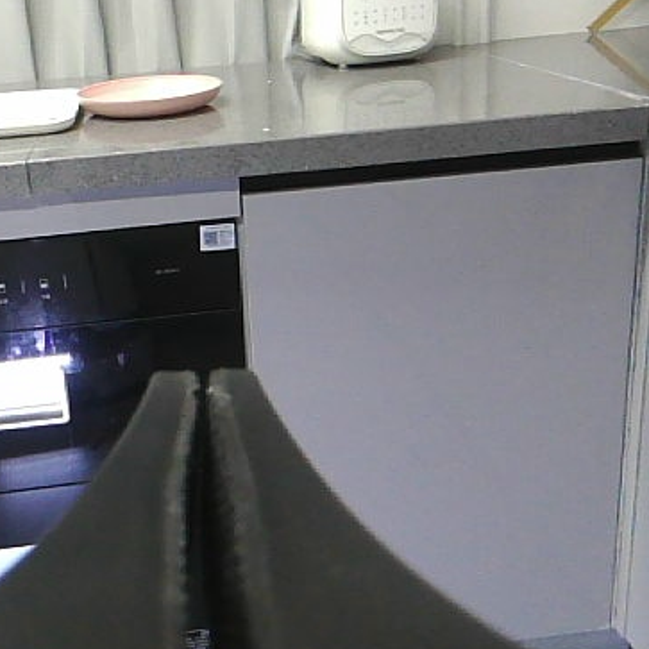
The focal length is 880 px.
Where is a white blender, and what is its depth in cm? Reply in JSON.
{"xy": [370, 6], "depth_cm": 134.1}
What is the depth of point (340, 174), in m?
0.981
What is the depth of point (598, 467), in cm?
112.5
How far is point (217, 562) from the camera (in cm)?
9.6
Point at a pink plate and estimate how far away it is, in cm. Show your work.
Location: (124, 95)
Edges: (81, 100), (217, 92)
Apparent size = sqrt((217 - 81)^2 + (100 - 92)^2) = 136 px
Actual size: about 17.4 cm
Distance from the camera = focal length * actual size / apparent size = 880 * 17.4 / 136 = 112.6 cm
